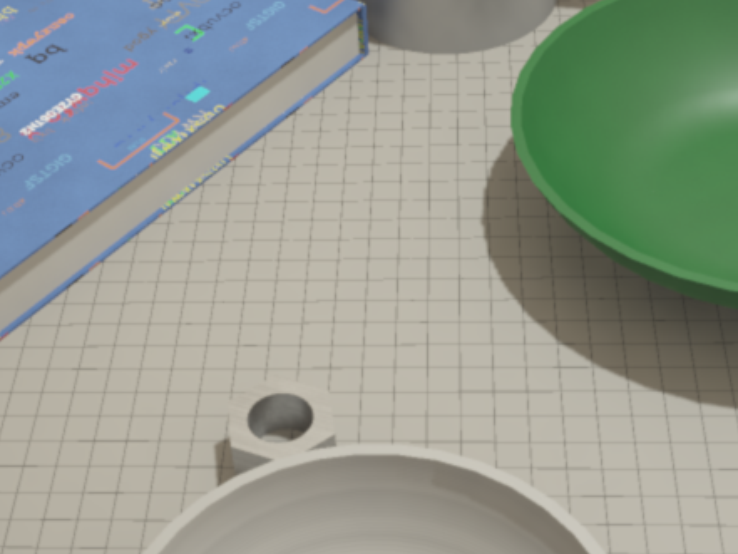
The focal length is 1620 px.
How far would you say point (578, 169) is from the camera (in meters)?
0.466

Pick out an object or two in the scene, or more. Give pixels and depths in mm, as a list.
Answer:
- nut (278, 414): 413 mm

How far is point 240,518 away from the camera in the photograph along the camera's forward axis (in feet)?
1.208

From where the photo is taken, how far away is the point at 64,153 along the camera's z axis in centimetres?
47.3

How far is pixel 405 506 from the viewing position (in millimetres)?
375

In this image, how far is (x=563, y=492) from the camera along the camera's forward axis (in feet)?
1.306

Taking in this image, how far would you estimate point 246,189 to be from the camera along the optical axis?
1.602 feet

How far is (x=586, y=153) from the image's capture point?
474 millimetres

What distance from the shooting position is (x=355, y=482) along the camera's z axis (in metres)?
0.374
